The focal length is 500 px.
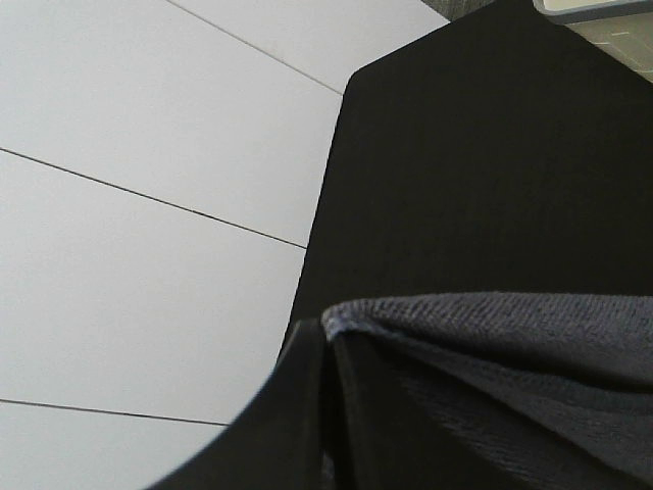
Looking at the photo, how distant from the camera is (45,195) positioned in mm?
921

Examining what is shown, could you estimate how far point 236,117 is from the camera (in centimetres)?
112.0

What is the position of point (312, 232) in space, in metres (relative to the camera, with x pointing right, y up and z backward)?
(-0.028, -0.022, -1.175)

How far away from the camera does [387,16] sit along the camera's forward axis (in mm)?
1356

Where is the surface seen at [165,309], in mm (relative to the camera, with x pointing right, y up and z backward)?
(-318, -174, -1011)

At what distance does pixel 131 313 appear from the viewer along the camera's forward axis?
97.8 cm

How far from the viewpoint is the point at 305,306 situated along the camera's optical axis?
1.10 meters

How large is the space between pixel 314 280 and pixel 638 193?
0.67 metres

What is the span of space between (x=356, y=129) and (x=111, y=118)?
20.17 inches

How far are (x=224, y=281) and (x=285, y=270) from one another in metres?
0.14

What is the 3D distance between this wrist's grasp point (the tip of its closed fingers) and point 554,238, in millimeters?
587

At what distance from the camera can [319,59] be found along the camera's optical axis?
1.24 meters

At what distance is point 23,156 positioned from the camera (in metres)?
0.91

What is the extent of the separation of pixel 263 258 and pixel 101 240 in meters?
0.33

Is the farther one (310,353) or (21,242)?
(21,242)

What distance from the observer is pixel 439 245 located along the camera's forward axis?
2.627ft

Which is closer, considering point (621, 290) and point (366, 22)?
point (621, 290)

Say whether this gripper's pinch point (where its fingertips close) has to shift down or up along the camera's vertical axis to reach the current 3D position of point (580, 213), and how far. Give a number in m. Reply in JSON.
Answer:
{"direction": "up", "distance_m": 0.043}

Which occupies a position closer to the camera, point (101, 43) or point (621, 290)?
point (621, 290)

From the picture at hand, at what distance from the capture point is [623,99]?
0.61m

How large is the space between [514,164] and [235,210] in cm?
60.2

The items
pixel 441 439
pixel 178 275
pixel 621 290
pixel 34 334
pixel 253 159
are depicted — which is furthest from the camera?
pixel 253 159

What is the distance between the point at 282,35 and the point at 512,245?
78.2cm

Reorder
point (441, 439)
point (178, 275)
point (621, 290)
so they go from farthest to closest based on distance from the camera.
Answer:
point (178, 275) → point (621, 290) → point (441, 439)

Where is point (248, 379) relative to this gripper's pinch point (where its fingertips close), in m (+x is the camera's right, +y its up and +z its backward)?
(-0.164, -0.306, -0.970)

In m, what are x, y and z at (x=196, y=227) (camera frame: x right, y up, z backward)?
(-0.268, -0.009, -1.054)

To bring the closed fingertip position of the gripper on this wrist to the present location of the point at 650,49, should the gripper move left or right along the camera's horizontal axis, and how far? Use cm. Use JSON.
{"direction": "right", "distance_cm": 31.8}
